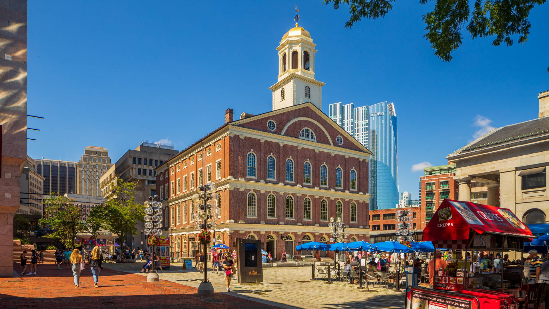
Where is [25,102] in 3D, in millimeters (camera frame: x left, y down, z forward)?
(15632, -3274, 26375)

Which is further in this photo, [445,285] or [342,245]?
[342,245]

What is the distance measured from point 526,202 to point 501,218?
19102 millimetres

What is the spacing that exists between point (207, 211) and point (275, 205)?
89.2 ft

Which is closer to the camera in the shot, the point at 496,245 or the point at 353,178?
the point at 496,245

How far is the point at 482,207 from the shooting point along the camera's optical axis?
1077 centimetres

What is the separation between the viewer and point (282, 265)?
41500 mm

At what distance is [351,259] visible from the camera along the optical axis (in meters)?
39.4

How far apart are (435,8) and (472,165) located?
69.4 ft

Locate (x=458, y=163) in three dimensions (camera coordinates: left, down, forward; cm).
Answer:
(-1349, 64, 3083)

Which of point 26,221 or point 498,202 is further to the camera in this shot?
point 26,221

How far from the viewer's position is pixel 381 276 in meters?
21.2

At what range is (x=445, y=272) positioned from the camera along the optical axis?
10680 mm

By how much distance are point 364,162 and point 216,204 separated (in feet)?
129

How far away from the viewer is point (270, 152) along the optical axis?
49.6m

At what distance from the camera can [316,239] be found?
51.4 meters

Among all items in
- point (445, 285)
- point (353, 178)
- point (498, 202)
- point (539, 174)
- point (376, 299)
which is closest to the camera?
point (445, 285)

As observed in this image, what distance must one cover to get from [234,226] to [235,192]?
11.8 ft

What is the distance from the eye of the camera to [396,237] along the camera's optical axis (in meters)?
76.3

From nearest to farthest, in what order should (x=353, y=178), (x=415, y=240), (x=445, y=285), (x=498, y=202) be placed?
(x=445, y=285), (x=498, y=202), (x=353, y=178), (x=415, y=240)

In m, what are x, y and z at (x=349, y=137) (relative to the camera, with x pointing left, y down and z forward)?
(-10.15, -2.27, 57.06)

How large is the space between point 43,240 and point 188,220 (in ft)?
103

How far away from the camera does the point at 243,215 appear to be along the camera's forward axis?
1831 inches
